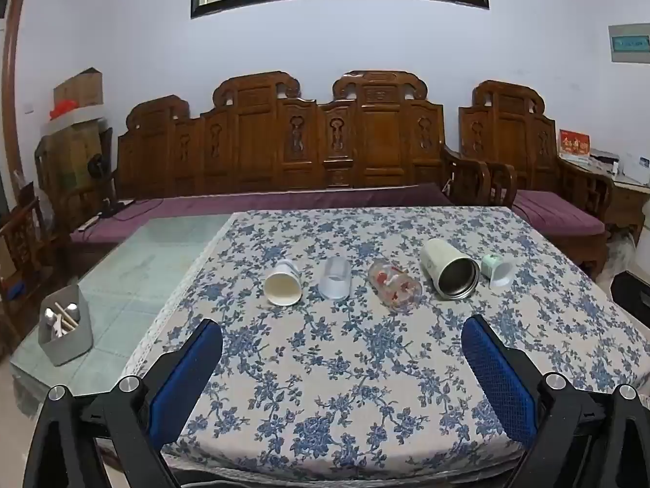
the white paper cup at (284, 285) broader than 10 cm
No.
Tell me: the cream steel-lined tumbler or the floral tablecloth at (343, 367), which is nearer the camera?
The floral tablecloth.
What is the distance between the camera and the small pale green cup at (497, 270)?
55.9 cm.
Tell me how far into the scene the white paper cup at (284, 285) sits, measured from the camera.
53.7 cm.
